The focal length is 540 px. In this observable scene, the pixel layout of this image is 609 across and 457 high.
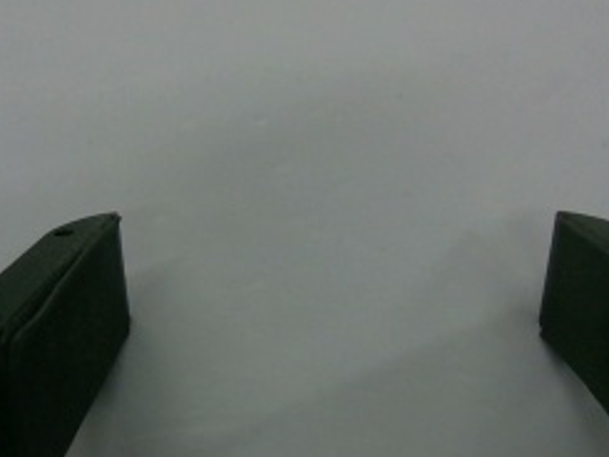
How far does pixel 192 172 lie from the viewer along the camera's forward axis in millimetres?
121

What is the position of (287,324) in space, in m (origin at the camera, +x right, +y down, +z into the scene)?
(-0.003, 0.019, 0.106)

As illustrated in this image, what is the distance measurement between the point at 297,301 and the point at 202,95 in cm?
5.7

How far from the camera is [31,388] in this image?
0.06 m

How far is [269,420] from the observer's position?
0.10 metres

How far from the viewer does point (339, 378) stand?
10.2 centimetres

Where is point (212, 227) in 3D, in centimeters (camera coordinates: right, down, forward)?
(-2.0, 0.0, 11.5)

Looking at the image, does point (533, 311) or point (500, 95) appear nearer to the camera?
point (533, 311)

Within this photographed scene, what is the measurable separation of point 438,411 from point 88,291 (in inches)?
2.54

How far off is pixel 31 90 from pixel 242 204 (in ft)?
0.21

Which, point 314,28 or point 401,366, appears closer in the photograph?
point 401,366

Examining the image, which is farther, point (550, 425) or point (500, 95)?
point (500, 95)

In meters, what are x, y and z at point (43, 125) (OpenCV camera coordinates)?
(-0.062, -0.025, 0.126)

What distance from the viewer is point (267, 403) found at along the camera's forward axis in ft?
0.33

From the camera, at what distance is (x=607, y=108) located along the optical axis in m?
0.13

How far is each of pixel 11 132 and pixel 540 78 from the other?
0.13m

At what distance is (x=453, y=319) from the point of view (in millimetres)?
108

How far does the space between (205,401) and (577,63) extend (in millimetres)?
122

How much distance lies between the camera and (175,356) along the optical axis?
103mm

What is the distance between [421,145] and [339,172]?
0.02 metres

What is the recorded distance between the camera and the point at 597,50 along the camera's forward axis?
14.1cm
